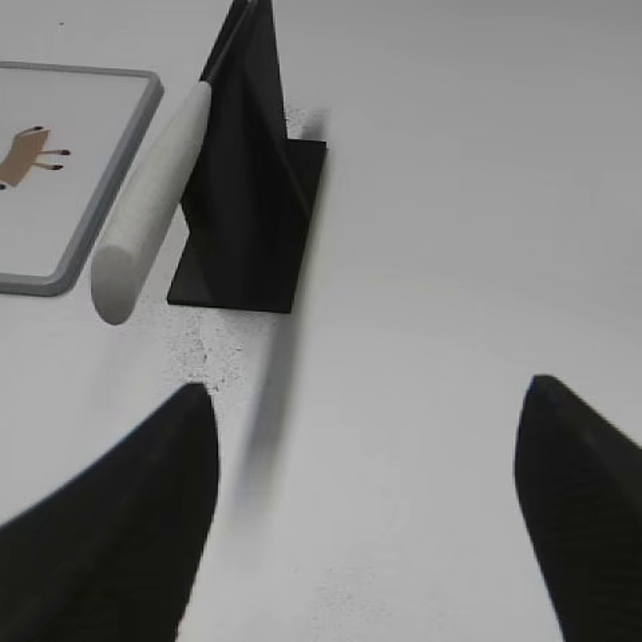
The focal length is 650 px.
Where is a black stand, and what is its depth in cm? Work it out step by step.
Pixel: (250, 190)
Endpoints: (231, 308), (276, 47)
Span in the image = √((276 − 231)² + (308 − 47)²) = 265 px
True span ≈ 17.0 cm
Depth = focal length × true span / span in the image = 650 × 17.0 / 265 = 41.7 cm
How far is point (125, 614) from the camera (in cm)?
7.8
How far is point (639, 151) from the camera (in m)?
0.489
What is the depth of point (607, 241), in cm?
44.0
